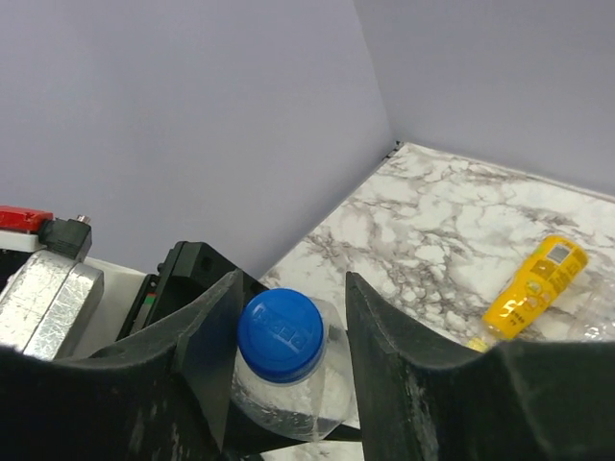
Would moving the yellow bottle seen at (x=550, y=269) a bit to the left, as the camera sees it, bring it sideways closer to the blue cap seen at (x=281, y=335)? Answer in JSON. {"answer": "yes"}
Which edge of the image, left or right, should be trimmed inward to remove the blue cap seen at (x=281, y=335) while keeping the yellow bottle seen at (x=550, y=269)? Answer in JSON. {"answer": "left"}
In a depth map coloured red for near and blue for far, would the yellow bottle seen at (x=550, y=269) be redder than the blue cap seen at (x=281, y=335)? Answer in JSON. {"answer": "no"}
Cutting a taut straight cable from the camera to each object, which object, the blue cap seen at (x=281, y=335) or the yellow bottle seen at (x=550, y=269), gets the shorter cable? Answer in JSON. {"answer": "the blue cap"}
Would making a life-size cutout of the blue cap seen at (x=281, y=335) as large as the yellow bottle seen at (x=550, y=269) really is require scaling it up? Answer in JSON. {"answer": "yes"}
